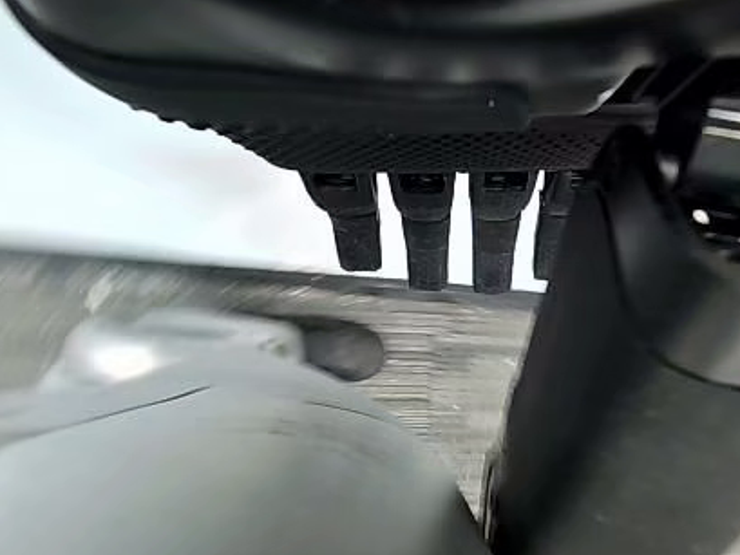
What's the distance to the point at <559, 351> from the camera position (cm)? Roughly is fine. about 6 centimeters
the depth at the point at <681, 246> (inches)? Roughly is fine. about 2 inches
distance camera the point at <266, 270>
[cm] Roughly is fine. about 54 centimeters
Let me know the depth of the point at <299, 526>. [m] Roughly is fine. about 0.09 meters
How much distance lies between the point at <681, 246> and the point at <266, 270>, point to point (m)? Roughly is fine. about 0.51 meters
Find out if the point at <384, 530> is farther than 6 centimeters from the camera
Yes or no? yes
